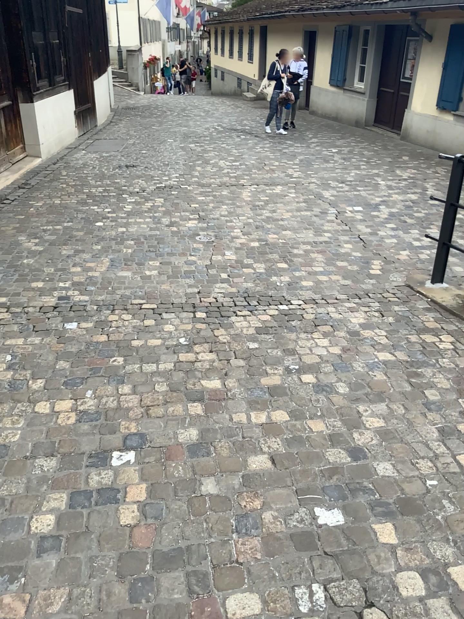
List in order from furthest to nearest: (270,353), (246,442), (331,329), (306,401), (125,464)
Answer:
(331,329), (270,353), (306,401), (246,442), (125,464)

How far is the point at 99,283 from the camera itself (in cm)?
387

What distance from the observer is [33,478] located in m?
2.00

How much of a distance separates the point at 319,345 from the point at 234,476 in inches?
48.1

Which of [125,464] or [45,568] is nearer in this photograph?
[45,568]

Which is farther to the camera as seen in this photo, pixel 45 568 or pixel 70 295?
pixel 70 295

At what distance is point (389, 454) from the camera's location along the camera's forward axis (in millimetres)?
2164

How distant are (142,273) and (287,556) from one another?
276cm

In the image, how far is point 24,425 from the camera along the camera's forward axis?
7.58 feet

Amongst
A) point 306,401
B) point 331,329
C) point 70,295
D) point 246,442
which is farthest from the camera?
point 70,295

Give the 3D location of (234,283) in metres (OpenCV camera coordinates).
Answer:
(0.03, -0.15, 3.94)

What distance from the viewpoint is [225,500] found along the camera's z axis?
6.29 feet

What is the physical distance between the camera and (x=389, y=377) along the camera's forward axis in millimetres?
2754

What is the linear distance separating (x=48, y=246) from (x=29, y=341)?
1.76 meters

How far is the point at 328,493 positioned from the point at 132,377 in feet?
3.95

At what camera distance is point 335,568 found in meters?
1.65

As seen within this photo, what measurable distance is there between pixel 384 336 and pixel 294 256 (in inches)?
58.1

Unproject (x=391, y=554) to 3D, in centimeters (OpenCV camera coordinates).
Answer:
(53, 83, 170)

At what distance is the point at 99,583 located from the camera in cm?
159

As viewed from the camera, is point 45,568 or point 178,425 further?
point 178,425

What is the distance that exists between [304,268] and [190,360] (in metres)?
1.72

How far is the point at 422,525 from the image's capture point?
1.81 meters

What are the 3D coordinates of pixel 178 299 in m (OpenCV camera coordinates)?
(-0.37, -0.02, 3.63)
